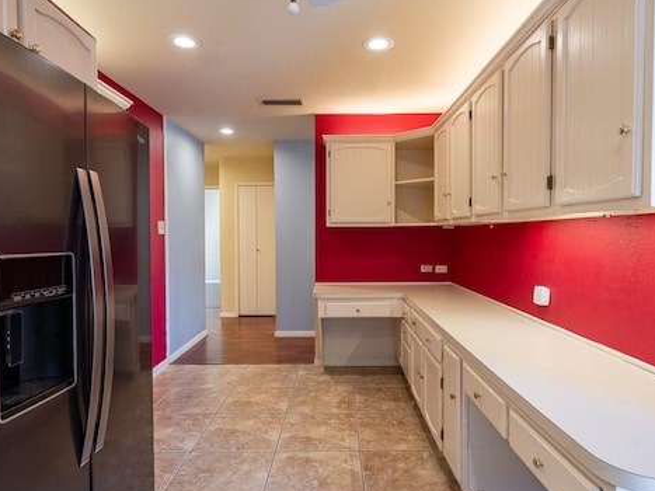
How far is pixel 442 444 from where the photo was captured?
2140 millimetres

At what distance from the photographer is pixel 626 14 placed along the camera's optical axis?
1.09 metres

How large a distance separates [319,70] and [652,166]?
91.7 inches

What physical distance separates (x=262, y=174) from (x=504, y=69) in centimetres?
478

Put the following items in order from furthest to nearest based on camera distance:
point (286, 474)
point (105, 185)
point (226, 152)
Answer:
point (226, 152)
point (286, 474)
point (105, 185)

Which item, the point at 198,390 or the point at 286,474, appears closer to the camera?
the point at 286,474

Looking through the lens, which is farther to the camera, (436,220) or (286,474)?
(436,220)

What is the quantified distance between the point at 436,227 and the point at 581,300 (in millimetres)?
2133

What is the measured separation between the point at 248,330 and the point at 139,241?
13.2ft

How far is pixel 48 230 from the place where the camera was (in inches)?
44.3

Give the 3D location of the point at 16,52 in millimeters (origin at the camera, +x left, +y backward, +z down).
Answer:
(785, -1033, -487)

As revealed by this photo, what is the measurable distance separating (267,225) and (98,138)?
494 cm

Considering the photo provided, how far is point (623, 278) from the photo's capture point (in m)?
1.51

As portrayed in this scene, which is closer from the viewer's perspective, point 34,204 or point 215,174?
point 34,204

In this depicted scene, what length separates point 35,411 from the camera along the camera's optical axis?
1.10m

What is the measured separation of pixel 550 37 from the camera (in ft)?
4.88

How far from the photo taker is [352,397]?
126 inches

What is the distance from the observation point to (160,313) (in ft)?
13.1

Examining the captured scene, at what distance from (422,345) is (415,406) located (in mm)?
742

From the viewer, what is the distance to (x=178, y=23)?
2266mm

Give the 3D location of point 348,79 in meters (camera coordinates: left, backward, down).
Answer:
(-0.16, -3.04, -1.27)

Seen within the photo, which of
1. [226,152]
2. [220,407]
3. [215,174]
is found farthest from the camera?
[215,174]

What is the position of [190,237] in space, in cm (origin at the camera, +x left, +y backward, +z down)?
(160, -472, -9)
